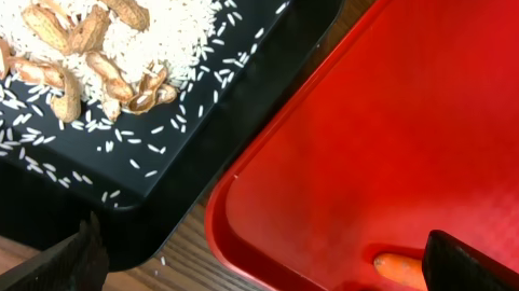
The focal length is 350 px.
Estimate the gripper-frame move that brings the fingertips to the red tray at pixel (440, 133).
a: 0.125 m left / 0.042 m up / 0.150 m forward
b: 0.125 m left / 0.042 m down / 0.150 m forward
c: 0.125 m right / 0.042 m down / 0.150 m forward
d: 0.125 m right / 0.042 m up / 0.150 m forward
c
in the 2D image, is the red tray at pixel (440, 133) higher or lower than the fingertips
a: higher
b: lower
a
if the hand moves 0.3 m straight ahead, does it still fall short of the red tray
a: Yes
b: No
b
